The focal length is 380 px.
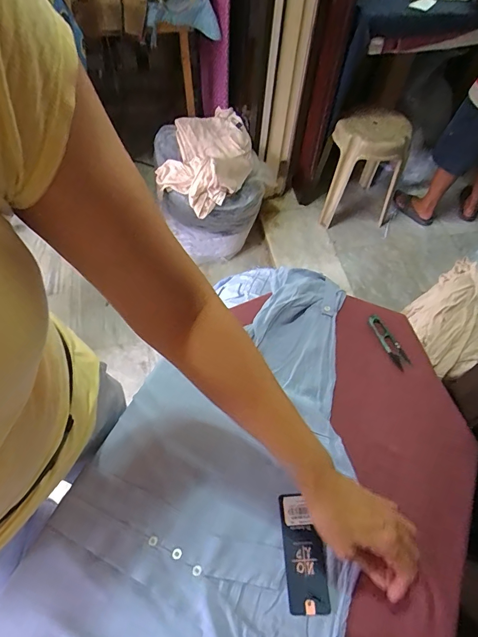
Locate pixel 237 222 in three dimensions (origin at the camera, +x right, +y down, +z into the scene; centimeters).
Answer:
(-0.7, -39.5, 156.7)

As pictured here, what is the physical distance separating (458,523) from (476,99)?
158.1cm

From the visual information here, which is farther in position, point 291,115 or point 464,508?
point 291,115

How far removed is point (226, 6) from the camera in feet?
4.63

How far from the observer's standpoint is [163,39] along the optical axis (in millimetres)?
1710

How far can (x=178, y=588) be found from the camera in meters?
0.42

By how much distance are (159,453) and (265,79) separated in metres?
1.52

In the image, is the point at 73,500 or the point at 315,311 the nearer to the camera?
the point at 73,500

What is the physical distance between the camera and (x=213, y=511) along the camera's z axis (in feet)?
1.53

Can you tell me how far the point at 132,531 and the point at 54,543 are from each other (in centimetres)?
9.3

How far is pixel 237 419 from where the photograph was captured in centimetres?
40.3

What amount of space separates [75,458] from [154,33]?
160.4 centimetres

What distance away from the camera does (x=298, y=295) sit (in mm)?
621

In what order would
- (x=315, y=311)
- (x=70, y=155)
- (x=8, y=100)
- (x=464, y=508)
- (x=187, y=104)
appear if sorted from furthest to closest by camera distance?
(x=187, y=104), (x=315, y=311), (x=464, y=508), (x=70, y=155), (x=8, y=100)

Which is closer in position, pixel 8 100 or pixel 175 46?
pixel 8 100

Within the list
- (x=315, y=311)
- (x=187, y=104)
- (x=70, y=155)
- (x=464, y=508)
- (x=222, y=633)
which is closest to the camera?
(x=70, y=155)

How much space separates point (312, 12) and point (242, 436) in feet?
4.58

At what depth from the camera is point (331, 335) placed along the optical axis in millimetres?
607

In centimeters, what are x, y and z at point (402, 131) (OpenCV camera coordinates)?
(68.1, -78.2, 159.1)

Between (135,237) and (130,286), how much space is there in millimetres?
47

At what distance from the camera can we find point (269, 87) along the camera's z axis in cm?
150.9

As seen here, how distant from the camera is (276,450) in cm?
39.8

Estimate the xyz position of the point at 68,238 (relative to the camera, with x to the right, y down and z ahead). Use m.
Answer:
(-0.127, -0.059, 0.284)
